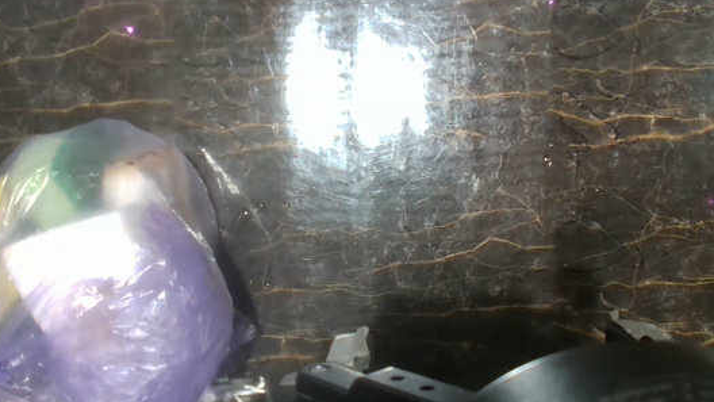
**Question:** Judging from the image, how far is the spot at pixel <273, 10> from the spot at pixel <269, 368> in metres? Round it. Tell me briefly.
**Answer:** Around 0.25 m.

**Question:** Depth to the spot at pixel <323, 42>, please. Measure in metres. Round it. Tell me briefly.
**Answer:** Somewhere near 0.42 m.

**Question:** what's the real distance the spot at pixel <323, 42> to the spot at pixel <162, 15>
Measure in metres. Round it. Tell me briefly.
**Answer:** Roughly 0.11 m.

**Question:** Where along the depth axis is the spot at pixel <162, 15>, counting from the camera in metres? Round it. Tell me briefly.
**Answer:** Maybe 0.43 m.

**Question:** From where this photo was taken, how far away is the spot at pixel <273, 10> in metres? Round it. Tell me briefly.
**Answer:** Depth: 0.42 m.

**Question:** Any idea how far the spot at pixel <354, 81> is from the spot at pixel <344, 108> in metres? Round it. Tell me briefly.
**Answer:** approx 0.02 m

